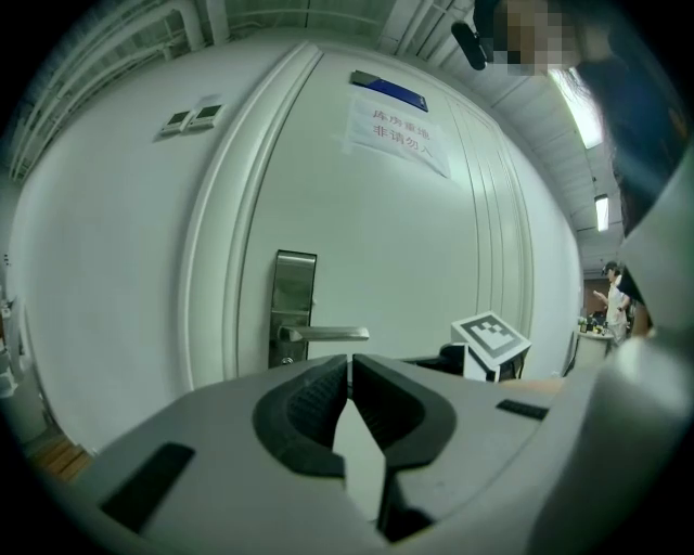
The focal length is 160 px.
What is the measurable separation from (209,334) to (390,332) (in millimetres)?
345

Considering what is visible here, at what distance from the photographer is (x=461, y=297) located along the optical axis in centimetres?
37.7

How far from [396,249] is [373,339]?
0.191 meters

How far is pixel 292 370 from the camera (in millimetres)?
79

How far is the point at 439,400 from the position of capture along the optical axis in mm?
51

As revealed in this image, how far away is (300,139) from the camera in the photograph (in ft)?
0.966

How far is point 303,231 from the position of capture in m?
0.288

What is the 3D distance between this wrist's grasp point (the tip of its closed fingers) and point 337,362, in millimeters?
22

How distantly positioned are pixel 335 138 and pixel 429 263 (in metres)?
0.368

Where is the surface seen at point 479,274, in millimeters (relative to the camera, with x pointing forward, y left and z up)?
(402, -382, 5)

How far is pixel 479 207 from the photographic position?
42.5 centimetres

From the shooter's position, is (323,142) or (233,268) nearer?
(233,268)

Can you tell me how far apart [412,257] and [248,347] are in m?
0.371

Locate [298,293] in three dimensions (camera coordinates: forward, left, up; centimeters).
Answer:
(27.4, 8.6, -2.9)

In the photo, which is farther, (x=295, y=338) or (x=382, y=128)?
(x=382, y=128)

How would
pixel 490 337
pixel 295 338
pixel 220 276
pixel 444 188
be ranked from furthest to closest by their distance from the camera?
pixel 444 188 → pixel 220 276 → pixel 295 338 → pixel 490 337

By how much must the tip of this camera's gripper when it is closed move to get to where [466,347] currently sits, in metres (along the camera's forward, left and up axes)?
(0.010, -0.096, -0.009)

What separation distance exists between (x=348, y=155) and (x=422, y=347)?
18.41 inches

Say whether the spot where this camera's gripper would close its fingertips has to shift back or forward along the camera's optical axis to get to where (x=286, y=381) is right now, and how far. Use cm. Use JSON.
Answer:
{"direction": "back", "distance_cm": 4.2}

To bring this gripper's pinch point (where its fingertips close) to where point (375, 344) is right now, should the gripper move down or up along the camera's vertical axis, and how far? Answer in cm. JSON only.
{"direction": "down", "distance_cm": 8.3}

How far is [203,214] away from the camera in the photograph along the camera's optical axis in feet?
0.741

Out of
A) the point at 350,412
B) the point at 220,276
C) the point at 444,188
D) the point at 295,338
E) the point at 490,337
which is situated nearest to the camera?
the point at 490,337

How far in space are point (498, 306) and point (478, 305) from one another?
0.123 meters

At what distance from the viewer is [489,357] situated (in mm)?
105

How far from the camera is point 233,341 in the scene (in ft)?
0.815

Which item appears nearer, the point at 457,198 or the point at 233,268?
the point at 233,268

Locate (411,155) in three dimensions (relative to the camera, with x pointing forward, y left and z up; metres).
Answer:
(0.361, -0.167, 0.323)
